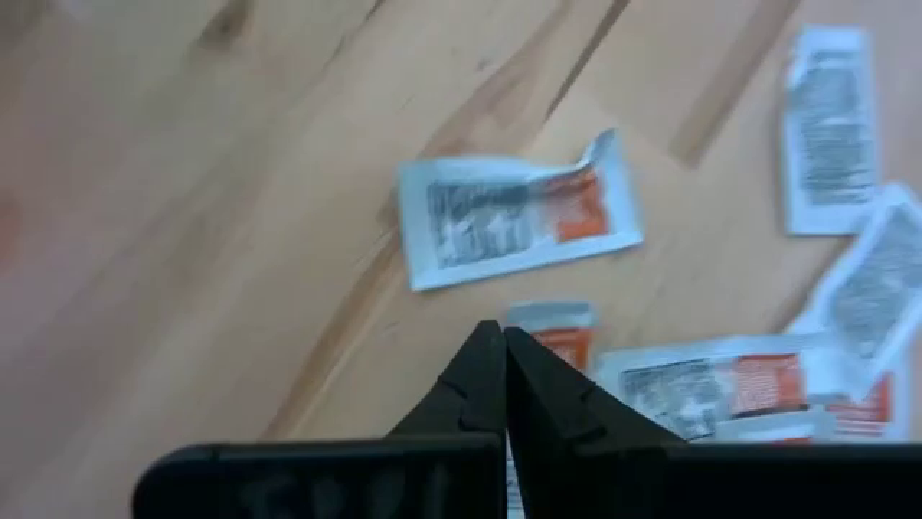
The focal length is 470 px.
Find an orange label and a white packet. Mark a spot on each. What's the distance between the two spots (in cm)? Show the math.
Orange label: at (767, 374), depth: about 13.0 cm
White packet: at (504, 215), depth: about 12.6 cm
Gap in the image plane: about 8.6 cm
Depth gap = 13.0 - 12.6 = 0.4 cm
Total distance = sqrt(gap in the image plane^2 + depth gap^2) = sqrt(8.6^2 + 0.4^2) = 8.6 cm
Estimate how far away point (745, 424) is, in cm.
12.8
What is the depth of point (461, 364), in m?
0.083
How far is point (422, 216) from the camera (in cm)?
12.3
